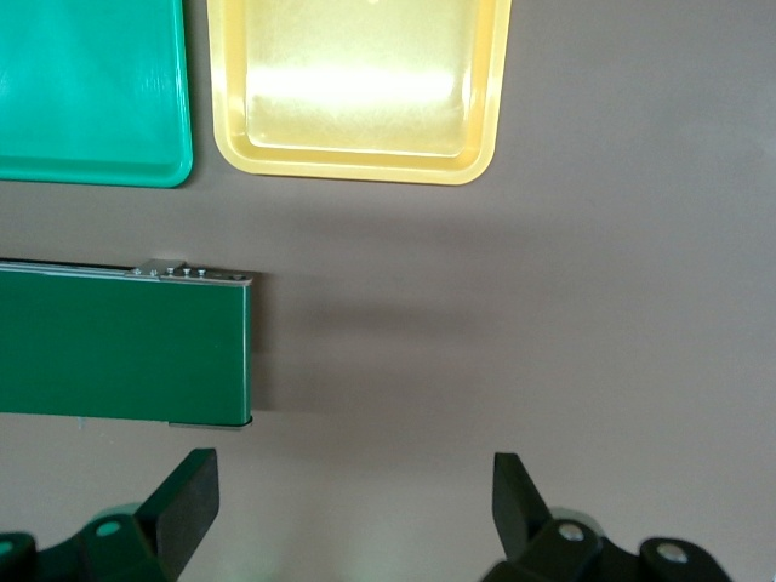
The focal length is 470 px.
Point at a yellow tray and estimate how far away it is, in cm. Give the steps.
Position in the image: (358, 85)
Endpoints: (212, 92), (501, 92)
Size in the image = 501 − 212 = 289 px
Real size ≈ 26.7 cm
Distance = focal length × real size / size in the image = 470 × 26.7 / 289 = 43.4 cm
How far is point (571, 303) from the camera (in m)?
0.524
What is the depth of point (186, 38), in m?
0.436
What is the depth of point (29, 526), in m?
0.592
